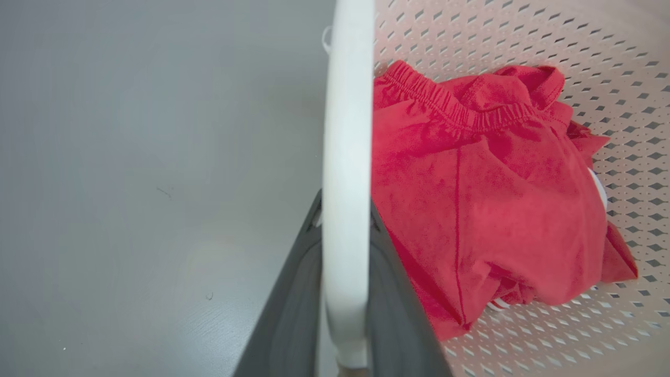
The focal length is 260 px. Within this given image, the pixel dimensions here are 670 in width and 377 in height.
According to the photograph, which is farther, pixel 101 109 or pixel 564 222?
pixel 101 109

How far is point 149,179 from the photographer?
0.679 ft

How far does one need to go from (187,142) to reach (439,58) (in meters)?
0.206

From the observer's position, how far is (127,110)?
20.8cm

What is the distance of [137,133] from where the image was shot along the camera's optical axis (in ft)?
0.683

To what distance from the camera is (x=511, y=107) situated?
154 mm

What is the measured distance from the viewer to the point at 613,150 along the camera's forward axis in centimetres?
20.1

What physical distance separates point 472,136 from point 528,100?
5.2 cm

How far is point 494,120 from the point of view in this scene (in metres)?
0.156

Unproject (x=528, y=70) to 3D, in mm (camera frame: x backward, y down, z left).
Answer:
(-180, -79, -141)

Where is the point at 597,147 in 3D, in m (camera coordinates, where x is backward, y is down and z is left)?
(-0.196, -0.025, -0.213)

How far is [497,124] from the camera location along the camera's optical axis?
154 millimetres

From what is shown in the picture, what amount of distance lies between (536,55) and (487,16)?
0.209 ft

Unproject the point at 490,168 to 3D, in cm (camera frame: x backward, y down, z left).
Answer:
(-13.5, -0.6, -8.4)

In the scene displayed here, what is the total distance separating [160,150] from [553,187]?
10.72 inches

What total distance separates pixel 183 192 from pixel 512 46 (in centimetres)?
26.8

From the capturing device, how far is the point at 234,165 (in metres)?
0.221

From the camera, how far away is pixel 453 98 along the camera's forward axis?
0.158 meters

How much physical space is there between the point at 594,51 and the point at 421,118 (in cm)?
13.8

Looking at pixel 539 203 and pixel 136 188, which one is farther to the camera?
pixel 136 188
